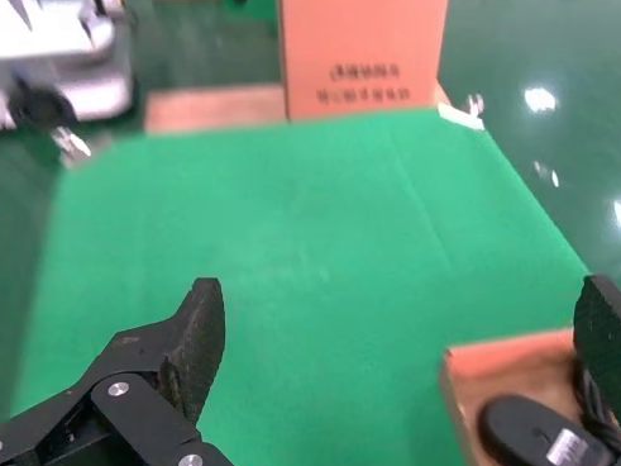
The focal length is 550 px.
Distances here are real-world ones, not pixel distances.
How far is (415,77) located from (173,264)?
1.05 m

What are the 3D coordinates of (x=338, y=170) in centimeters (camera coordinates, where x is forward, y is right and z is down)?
(75.6, 4.0, -8.4)

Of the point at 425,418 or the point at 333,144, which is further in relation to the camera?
the point at 333,144

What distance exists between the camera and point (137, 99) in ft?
7.30

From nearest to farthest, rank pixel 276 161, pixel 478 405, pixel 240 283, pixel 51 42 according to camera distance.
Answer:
pixel 478 405 → pixel 240 283 → pixel 276 161 → pixel 51 42

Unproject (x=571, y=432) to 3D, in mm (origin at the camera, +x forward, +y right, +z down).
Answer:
(429, 216, 166)

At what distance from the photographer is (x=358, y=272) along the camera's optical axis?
24.02 inches

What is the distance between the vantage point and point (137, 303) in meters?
0.59

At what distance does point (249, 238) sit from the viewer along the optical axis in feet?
2.16

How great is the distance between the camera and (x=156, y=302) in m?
0.59

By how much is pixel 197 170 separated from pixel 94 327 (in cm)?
27.2

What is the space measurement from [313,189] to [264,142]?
0.427 feet

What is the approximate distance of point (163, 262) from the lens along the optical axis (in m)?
0.64

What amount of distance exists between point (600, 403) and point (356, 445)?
0.22 metres

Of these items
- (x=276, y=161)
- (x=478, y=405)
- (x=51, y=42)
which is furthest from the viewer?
(x=51, y=42)

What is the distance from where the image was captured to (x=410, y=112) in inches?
34.16

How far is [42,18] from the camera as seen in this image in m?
2.12

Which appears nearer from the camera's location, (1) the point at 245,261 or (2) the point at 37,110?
(1) the point at 245,261

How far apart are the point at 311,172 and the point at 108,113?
1.65 m

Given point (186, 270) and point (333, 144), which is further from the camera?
point (333, 144)

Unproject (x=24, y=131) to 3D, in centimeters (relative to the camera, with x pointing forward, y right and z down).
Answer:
(213.2, -102.8, -36.5)

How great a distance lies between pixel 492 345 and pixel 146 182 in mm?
491

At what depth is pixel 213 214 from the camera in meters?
0.69
